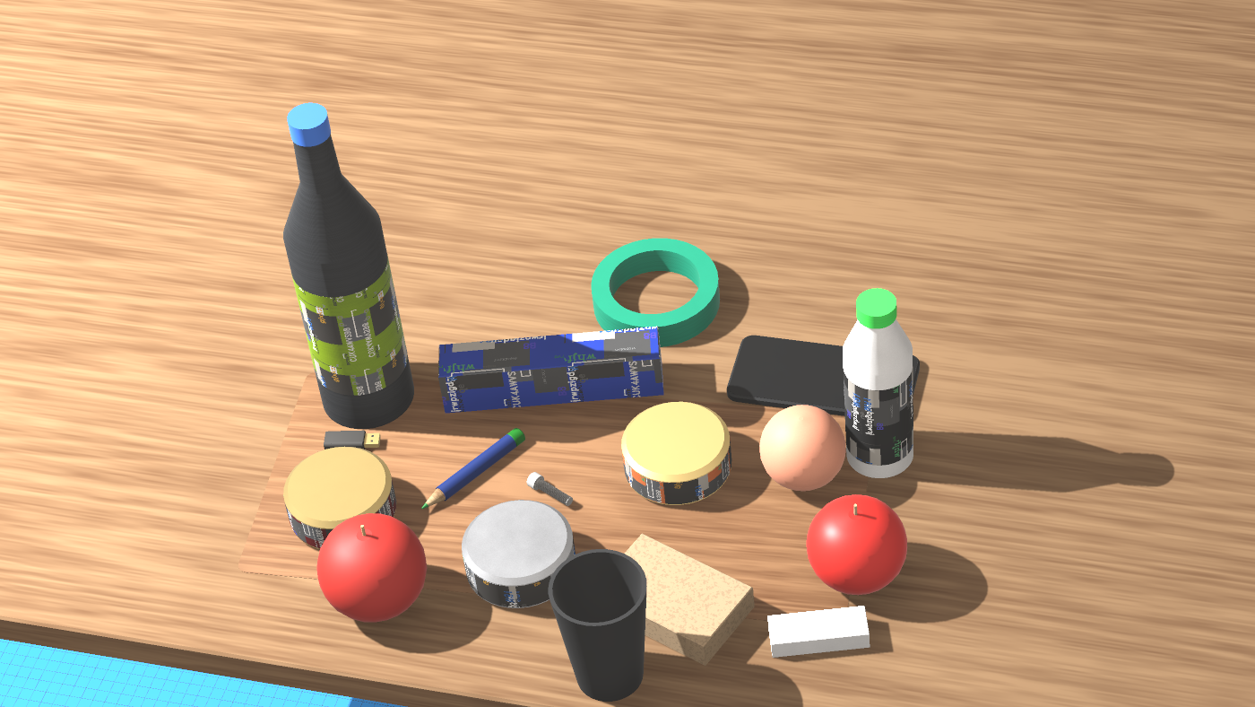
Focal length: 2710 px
How far from the camera would you say the point at (507, 622) is? [m] Format: JSON
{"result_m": 2.04}

How far from the camera would you say the box at (550, 370) is? [m] Format: JSON
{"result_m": 2.17}

How far from the camera would you say the block at (818, 631) is? [m] Format: JSON
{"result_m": 1.99}

How far from the camera would you say the plug at (351, 439) is? [m] Format: JSON
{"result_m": 2.18}

How far from the camera would you say the point at (381, 545) is? [m] Format: JSON
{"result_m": 2.01}

How far from the camera would you say the point at (674, 588) is? [m] Format: JSON
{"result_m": 2.02}

Camera distance of the point at (581, 666)? [m] Format: JSON
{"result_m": 1.96}

So how far away from us is the point at (831, 296) in this picture? [m] Format: JSON
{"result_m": 2.26}

